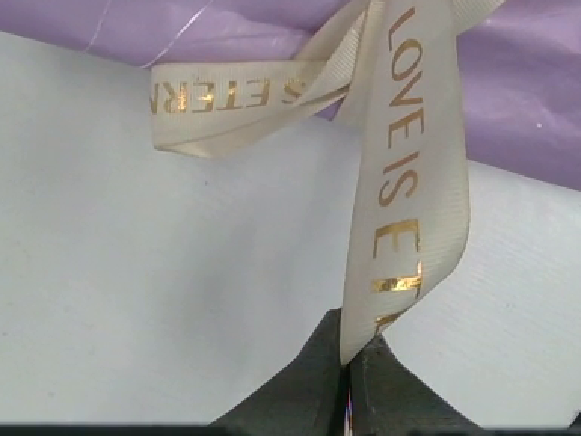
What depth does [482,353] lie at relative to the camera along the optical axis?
0.261 m

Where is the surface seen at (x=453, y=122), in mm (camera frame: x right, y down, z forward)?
(30, -17, 106)

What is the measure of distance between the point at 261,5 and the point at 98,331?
0.176 meters

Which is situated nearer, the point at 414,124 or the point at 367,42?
the point at 414,124

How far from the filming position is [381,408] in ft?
0.268

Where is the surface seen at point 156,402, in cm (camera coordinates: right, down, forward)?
(-6.5, 8.9, 28.9)

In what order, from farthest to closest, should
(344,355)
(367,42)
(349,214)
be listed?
(349,214) > (367,42) > (344,355)

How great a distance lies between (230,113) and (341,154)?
72 mm

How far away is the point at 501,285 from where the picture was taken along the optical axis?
25.2 centimetres

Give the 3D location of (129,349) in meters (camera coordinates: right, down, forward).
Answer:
(-0.075, 0.062, 0.284)

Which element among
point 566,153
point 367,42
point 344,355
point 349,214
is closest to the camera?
point 344,355

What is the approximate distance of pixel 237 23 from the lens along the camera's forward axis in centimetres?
18.2

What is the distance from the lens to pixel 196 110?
18.9 cm

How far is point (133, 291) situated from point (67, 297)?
0.032m

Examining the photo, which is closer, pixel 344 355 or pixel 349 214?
pixel 344 355

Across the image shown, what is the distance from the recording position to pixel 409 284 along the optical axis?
0.105m

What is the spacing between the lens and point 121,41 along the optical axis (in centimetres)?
18.7

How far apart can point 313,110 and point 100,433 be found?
16.1 centimetres

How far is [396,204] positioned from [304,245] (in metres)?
0.152

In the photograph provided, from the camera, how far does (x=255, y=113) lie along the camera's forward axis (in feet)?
0.614

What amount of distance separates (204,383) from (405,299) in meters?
0.200

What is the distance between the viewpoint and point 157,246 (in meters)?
0.269

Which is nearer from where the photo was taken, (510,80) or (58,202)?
(510,80)
